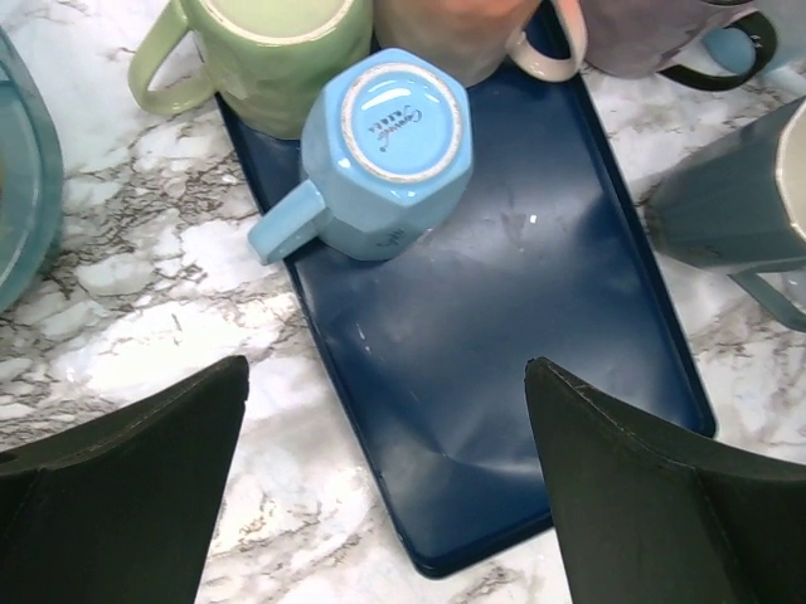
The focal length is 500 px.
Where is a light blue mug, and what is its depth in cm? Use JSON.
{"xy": [384, 151], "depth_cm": 18.9}
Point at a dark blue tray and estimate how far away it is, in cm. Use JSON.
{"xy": [485, 359], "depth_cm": 30.8}
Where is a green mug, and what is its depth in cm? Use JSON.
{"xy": [271, 50], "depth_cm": 20.5}
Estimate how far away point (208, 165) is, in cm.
28.5
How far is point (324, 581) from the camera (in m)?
0.293
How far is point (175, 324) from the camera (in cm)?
28.1
